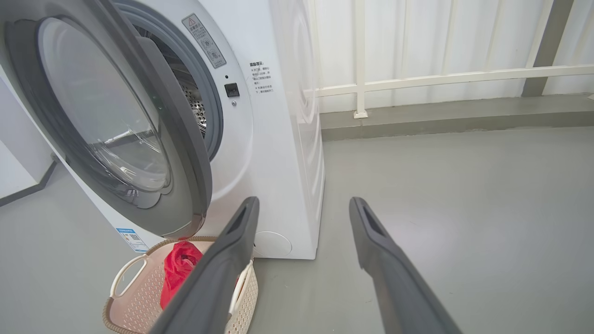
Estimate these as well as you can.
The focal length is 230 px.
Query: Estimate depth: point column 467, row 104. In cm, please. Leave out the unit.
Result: 122.5
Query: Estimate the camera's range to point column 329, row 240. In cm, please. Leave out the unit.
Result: 69.4
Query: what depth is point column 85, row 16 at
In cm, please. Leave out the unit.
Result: 21.7
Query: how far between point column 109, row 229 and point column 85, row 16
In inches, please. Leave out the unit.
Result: 38.4
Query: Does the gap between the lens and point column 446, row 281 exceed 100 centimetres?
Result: no
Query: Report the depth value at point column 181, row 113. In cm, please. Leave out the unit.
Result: 25.6
